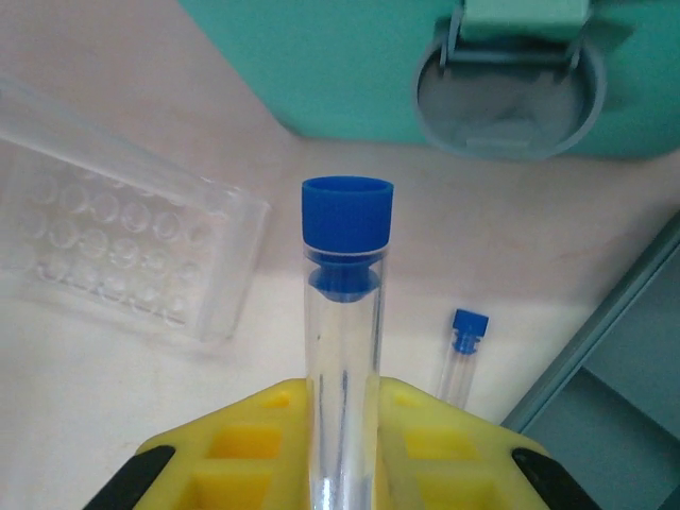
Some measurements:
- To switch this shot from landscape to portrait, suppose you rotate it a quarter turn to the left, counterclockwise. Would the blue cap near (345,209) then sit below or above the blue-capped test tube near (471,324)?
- Below.
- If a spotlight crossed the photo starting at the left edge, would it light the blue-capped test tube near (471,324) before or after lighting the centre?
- After.
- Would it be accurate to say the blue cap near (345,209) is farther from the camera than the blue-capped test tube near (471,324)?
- No.
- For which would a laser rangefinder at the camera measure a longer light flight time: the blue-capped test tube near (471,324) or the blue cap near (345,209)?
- The blue-capped test tube.
